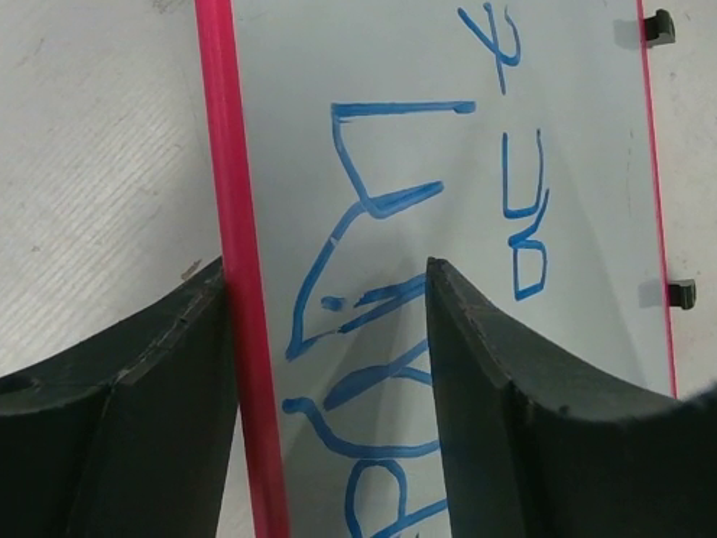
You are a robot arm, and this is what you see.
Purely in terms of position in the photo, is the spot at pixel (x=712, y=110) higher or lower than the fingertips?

The spot at pixel (x=712, y=110) is higher in the photo.

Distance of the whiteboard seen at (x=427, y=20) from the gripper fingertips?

Right now, the whiteboard seen at (x=427, y=20) is 86 mm from the gripper tips.

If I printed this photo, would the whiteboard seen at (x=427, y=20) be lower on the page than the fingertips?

No.

